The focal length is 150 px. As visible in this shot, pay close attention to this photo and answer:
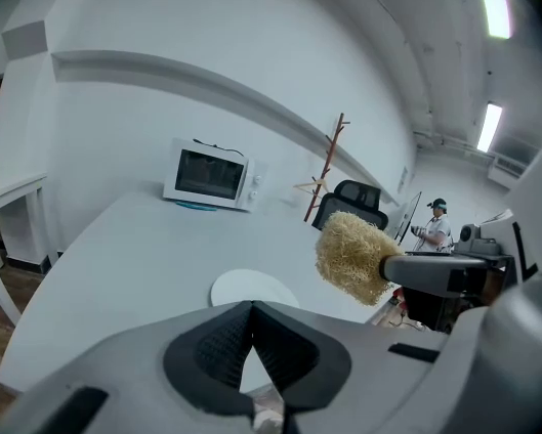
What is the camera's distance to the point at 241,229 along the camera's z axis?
1.745 feet

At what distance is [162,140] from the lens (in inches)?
31.03

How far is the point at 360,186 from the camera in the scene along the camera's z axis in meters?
1.069

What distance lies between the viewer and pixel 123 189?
728 millimetres

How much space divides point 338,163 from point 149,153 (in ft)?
5.972

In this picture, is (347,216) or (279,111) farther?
(279,111)

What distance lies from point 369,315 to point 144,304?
17.93 inches

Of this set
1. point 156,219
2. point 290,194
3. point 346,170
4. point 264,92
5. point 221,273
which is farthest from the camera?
point 346,170

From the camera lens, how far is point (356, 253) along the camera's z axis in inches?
5.08

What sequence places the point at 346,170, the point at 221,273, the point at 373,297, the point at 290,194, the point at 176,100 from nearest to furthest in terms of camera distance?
the point at 373,297 → the point at 221,273 → the point at 176,100 → the point at 290,194 → the point at 346,170

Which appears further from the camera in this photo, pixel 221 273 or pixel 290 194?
pixel 290 194

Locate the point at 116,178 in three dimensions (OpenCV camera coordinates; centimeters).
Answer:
(-95.8, -26.4, 68.4)

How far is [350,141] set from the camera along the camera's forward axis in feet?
5.032

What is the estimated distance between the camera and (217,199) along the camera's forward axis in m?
0.649

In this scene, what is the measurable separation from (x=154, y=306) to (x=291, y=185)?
4.682 feet

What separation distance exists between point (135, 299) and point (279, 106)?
1.312 metres

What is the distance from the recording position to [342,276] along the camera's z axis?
0.131m

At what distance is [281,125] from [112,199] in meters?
1.374

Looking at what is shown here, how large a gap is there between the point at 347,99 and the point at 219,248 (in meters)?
1.842

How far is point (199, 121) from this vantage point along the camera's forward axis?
2.877ft

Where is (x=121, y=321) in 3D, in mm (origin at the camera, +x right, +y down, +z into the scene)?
(-181, 129, 113)

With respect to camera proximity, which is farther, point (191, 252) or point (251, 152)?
point (251, 152)

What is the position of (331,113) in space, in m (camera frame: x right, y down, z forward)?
(0.573, -0.955, 1.266)
